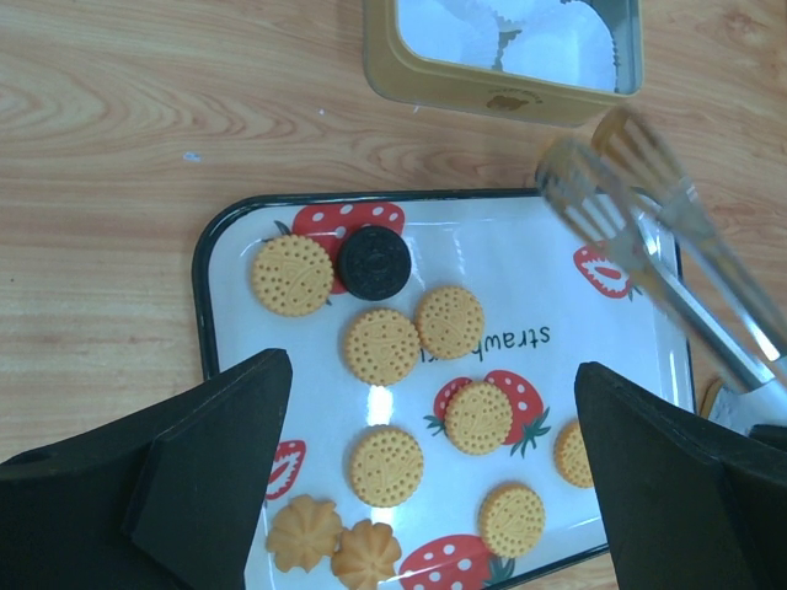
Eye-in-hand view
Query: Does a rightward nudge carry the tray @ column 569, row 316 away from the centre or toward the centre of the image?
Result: away from the centre
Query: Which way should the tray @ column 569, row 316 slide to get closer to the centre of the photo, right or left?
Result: left
